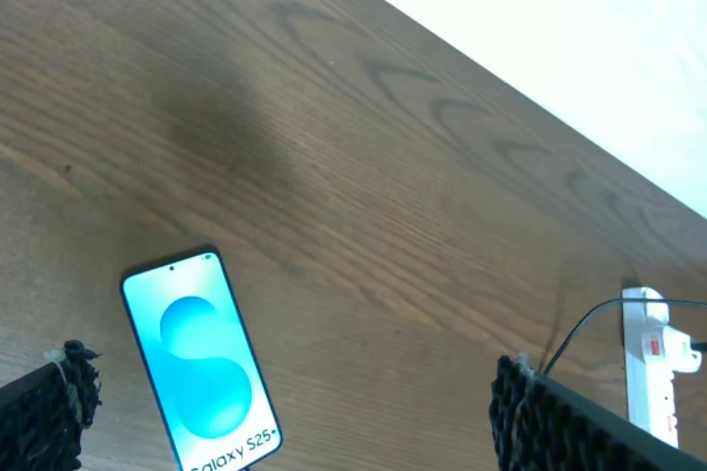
Q1. How far ahead of the fingertips, along the gripper's axis, is the phone seen at (198,357)?
A1. 0.163 metres

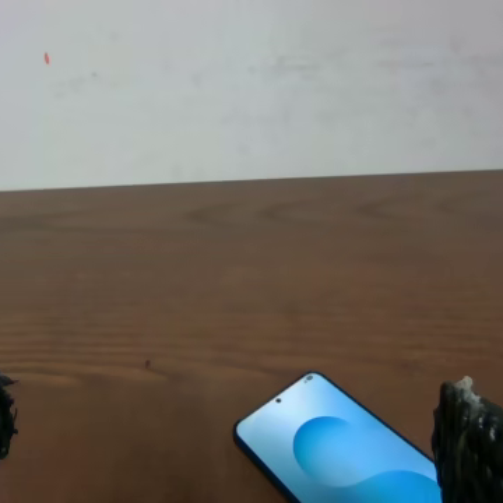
Q2. How far ahead of the fingertips, along the gripper's axis, is the phone seen at (329,453)?
A2. 0.108 metres

